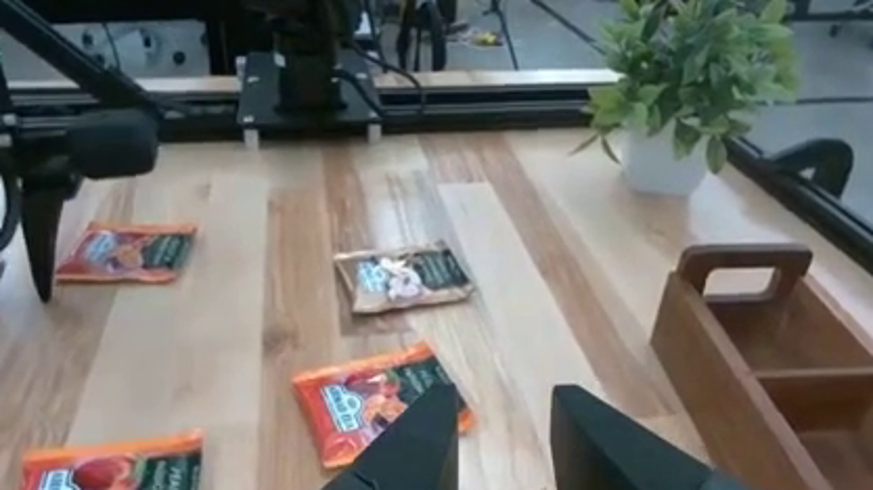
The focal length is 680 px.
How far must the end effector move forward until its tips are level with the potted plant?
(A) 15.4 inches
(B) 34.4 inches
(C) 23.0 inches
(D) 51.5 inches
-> A
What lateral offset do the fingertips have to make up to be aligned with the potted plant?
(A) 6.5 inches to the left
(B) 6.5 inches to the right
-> B
